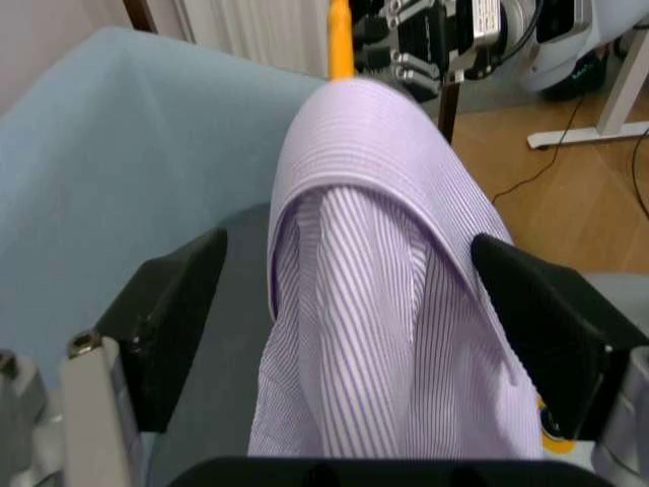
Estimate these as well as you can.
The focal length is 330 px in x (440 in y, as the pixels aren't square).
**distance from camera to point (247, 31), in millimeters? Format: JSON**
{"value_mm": 1060}

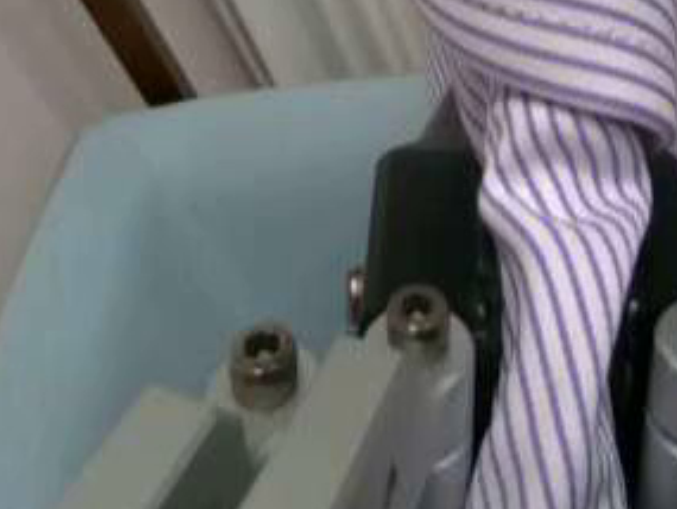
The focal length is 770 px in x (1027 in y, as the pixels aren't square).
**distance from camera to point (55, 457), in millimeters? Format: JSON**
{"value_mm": 560}

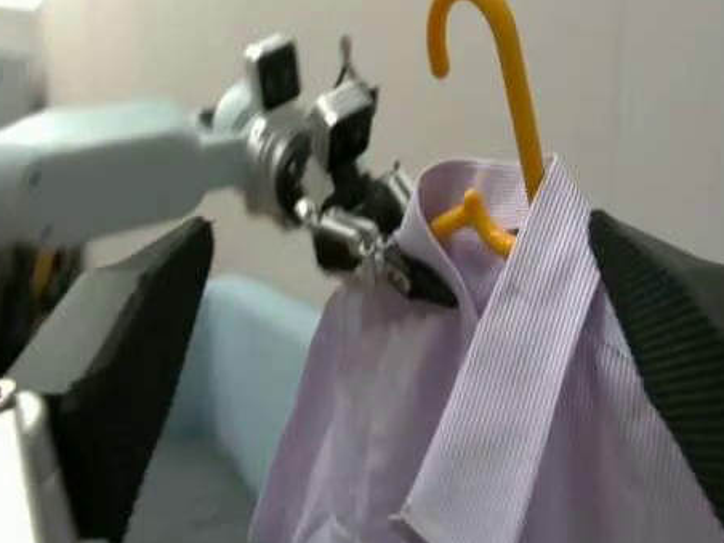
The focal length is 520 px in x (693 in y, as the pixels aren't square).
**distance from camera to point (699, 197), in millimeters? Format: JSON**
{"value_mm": 582}

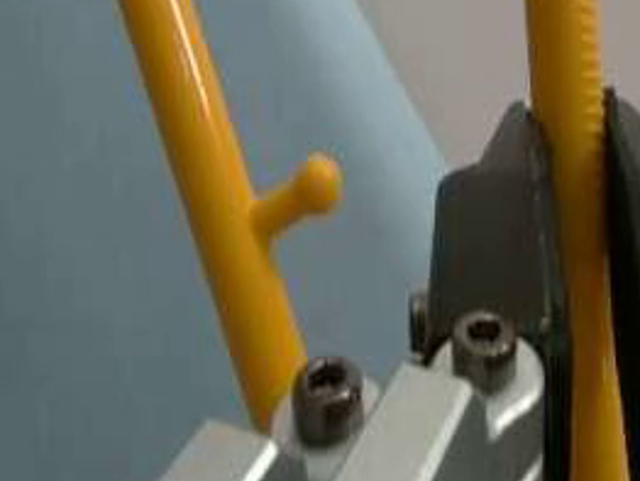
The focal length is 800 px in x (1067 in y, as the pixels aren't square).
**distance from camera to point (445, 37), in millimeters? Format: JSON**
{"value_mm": 609}

